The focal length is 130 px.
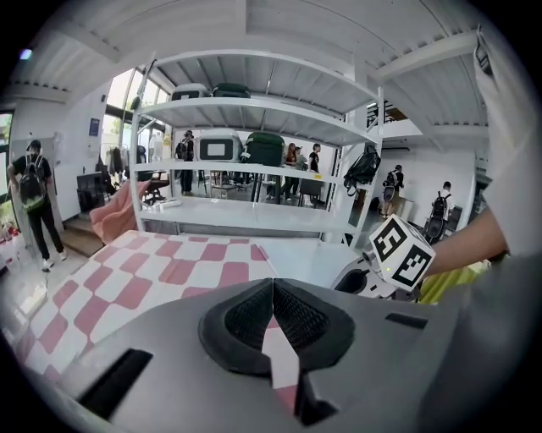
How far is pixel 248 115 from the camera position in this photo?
86.3cm

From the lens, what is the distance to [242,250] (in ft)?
1.23

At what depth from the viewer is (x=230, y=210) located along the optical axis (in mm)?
1109

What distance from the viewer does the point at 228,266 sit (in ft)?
0.99

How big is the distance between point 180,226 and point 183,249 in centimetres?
146.0

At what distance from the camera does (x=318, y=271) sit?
316 mm

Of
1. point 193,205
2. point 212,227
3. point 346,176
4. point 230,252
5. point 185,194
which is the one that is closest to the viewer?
point 230,252

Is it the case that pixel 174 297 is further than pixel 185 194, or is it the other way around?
pixel 185 194

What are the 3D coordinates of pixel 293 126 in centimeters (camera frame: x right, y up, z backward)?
(19.9, 81.3, -101.4)

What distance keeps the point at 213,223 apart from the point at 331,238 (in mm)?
1474

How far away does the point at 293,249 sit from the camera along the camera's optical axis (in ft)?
1.34

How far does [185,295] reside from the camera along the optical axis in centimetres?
19.9

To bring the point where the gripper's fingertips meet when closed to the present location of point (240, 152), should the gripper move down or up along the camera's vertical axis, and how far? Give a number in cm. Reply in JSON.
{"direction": "up", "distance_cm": 51.0}

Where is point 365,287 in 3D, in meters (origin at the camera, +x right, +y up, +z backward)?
(0.156, -0.119, -0.167)

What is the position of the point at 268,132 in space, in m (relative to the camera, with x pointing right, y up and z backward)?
(-0.037, 0.895, -1.226)

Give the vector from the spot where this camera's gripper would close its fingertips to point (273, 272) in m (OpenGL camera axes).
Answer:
(-0.004, -0.089, -0.192)

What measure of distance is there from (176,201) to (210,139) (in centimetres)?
63.7

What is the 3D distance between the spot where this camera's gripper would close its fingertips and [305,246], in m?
0.35

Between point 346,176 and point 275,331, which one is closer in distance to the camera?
point 275,331

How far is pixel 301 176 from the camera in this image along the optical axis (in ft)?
2.81

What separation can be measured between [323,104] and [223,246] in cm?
171.8

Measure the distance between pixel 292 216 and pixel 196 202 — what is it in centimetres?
96.4

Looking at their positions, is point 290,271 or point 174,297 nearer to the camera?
point 174,297

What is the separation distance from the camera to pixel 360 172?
0.88 metres

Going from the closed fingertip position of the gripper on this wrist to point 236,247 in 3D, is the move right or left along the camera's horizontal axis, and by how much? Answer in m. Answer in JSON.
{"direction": "left", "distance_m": 0.117}

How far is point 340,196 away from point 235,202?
1280mm

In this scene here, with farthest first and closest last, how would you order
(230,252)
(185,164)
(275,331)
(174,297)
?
(185,164) > (230,252) > (174,297) > (275,331)
